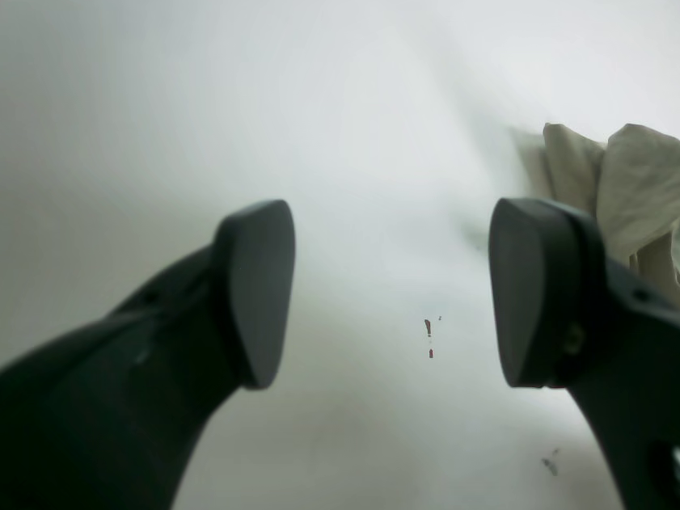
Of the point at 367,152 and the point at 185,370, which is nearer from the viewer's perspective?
the point at 185,370

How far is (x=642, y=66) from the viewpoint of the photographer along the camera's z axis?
0.50 metres

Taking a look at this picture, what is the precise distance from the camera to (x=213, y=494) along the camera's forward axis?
0.20 metres

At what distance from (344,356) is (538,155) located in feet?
0.83

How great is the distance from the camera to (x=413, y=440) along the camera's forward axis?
9.41 inches

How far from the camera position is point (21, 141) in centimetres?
21.7

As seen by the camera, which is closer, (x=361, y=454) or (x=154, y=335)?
(x=154, y=335)

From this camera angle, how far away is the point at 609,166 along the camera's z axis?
13.02 inches

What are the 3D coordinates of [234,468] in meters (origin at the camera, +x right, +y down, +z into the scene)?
(-0.046, 0.096, 0.205)

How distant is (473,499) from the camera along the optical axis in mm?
240

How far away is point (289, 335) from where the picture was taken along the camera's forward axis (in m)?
0.23

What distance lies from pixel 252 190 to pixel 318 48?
12.3 cm

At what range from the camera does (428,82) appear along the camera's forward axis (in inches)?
13.31

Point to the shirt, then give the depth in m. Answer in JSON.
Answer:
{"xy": [655, 202], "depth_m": 0.304}

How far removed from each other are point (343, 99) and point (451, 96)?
10.0cm

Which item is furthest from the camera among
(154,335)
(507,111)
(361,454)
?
(507,111)

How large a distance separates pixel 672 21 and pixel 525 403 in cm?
66.7

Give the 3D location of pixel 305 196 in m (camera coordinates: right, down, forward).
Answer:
(-0.019, -0.034, 0.264)
